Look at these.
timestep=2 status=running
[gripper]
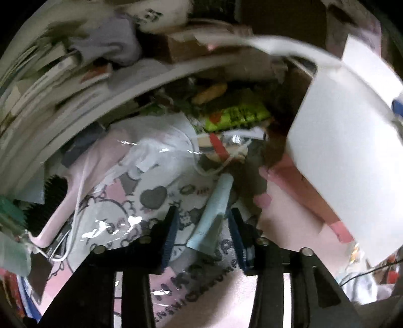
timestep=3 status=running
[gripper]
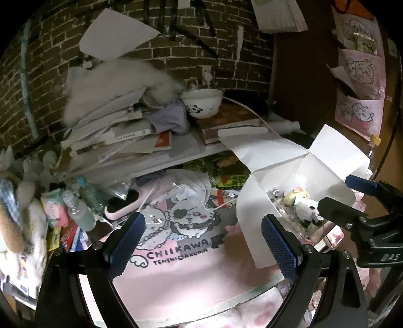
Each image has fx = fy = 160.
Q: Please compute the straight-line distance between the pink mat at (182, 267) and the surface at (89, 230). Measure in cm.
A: It comes to 23.1 cm.
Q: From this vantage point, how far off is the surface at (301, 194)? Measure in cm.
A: About 24.9 cm from the camera.
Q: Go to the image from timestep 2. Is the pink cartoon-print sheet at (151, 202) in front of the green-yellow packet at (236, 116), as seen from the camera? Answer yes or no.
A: yes
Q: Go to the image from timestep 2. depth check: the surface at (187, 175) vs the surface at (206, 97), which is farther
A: The surface at (206, 97) is the farther one.
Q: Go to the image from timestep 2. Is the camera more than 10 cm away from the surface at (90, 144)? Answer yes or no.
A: yes
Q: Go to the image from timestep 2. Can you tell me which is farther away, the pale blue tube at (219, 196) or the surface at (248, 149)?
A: Probably the surface at (248, 149).
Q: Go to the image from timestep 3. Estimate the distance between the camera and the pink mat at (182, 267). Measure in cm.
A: Around 24.2 cm.
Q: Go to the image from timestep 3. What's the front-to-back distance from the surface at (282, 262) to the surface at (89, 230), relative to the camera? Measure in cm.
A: 20.4 cm.
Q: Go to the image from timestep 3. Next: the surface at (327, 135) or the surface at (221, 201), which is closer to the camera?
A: Should be the surface at (327, 135).
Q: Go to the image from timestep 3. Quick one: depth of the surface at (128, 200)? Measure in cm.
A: Maybe 31.8 cm.
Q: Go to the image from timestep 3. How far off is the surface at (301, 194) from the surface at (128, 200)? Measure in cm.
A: About 36.3 cm.
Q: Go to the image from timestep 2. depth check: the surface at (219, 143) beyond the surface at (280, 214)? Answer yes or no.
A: yes
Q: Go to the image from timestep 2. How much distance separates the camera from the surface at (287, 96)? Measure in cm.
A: It's about 23.8 cm away.
